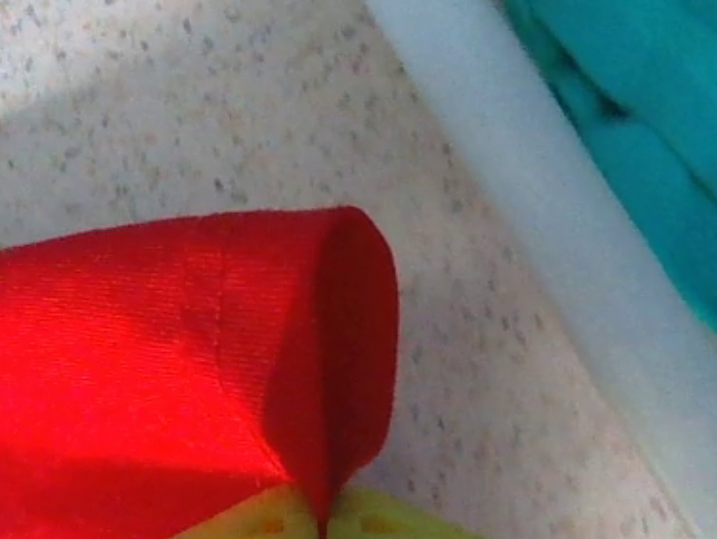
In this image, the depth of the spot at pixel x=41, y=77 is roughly 0.221 m.
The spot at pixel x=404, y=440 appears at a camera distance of 0.199 m.
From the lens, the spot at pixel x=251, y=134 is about 0.209 m away.
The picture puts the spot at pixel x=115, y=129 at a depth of 0.216 m.
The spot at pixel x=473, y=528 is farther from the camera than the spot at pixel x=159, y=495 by 0.056 m.
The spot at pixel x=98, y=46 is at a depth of 0.218 m.
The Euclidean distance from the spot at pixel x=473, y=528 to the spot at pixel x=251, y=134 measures 0.121 m.
